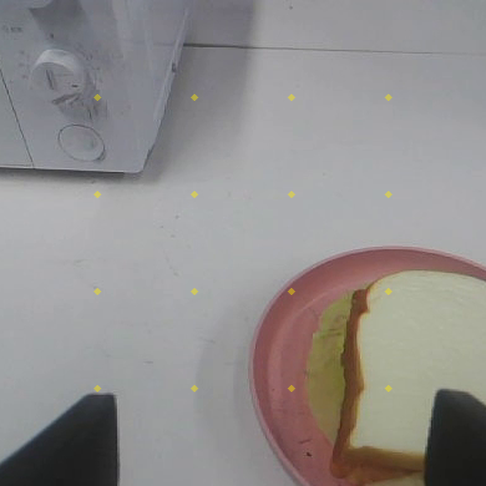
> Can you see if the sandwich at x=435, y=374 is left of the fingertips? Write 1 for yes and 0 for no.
0
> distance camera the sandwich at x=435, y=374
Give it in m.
0.357 m
